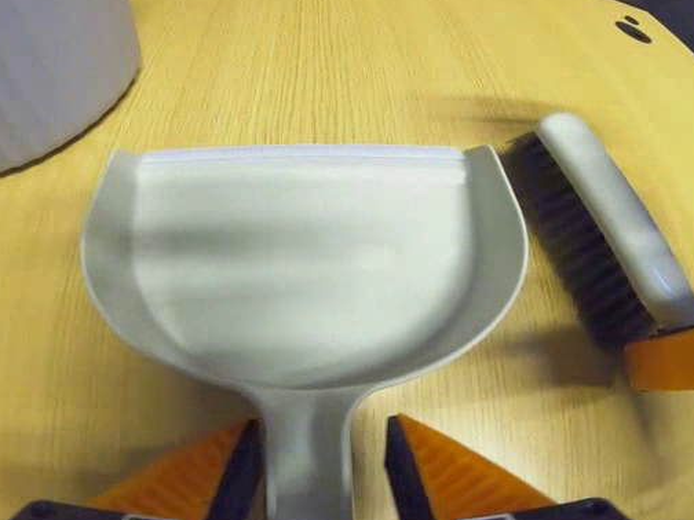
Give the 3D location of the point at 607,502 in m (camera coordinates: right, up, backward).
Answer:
(0.061, -0.061, -0.072)

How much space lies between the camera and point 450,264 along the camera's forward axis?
0.183m

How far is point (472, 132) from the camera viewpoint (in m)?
0.241

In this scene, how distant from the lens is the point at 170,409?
0.519ft

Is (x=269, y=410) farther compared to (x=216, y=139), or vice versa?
(x=216, y=139)

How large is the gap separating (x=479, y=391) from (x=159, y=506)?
14.0 cm

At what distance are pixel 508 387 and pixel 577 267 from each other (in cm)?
7.7

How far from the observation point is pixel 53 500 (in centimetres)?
13.1

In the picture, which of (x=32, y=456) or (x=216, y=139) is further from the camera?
(x=216, y=139)

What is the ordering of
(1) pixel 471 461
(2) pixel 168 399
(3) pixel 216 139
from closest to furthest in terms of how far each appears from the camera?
(1) pixel 471 461 → (2) pixel 168 399 → (3) pixel 216 139

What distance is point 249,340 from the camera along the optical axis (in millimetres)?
164

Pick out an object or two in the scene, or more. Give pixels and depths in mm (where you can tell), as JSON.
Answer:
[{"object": "broom", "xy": [607, 211]}, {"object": "white dustpan", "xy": [305, 252], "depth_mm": 180}]

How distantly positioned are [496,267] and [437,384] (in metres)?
0.061

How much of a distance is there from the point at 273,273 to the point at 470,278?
0.081 metres

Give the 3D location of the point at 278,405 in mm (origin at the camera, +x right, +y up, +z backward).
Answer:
(-20, -49, -123)

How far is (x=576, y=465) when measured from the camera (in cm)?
16.6

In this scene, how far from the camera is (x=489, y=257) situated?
176mm

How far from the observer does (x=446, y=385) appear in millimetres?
177
